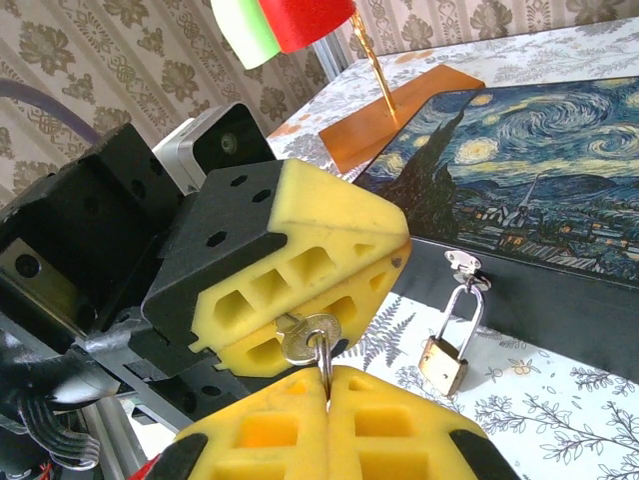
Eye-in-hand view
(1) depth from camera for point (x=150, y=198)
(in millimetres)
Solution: I'd estimate 129mm.
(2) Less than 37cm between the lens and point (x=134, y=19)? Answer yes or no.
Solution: No
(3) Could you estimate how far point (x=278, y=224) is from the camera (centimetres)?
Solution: 9.0cm, roughly.
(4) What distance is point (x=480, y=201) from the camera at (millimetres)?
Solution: Depth: 244mm.
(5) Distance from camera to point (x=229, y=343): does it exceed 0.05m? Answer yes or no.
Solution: Yes
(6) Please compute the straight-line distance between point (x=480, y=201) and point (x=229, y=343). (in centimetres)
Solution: 19.6cm or so.
